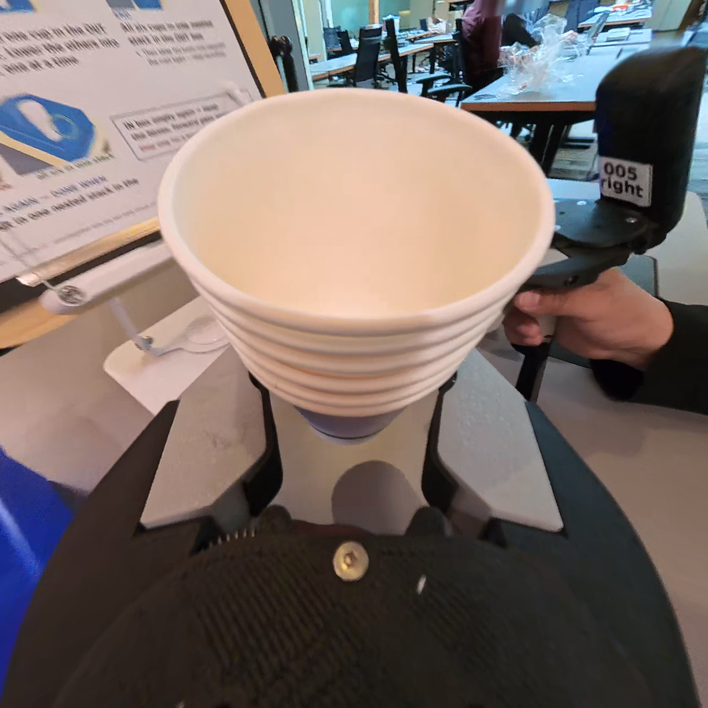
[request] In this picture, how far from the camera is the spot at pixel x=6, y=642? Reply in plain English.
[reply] 192 millimetres.
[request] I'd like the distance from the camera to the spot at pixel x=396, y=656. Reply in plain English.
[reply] The depth is 40 millimetres.
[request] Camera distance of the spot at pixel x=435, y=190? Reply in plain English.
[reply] Close to 98 millimetres.
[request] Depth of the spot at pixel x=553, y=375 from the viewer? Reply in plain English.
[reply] I'd say 296 millimetres.
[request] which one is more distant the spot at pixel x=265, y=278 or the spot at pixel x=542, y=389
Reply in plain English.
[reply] The spot at pixel x=542, y=389 is more distant.
